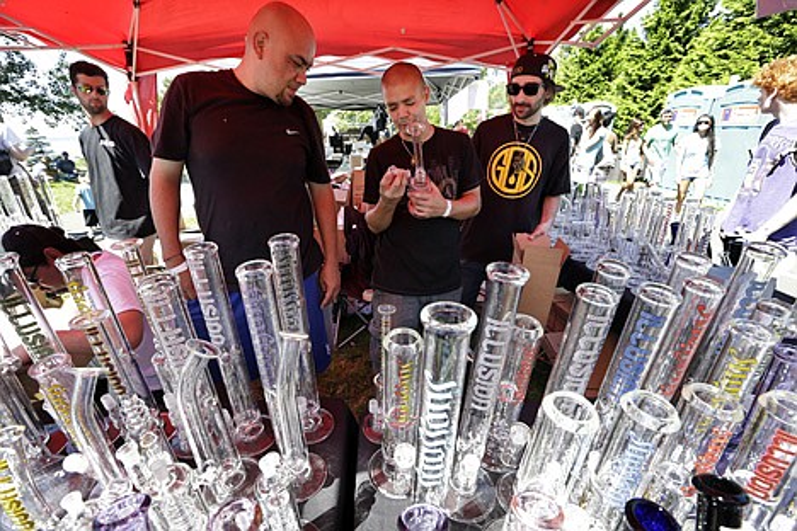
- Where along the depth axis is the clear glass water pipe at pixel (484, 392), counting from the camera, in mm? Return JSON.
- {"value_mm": 780}
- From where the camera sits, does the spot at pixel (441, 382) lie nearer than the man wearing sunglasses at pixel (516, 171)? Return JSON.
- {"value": true}
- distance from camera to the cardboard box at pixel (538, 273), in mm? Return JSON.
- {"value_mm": 1623}
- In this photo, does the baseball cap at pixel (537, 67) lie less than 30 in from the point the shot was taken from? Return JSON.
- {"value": false}
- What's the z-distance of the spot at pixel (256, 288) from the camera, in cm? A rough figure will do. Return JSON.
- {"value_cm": 81}
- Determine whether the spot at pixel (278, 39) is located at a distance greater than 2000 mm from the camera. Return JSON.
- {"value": false}
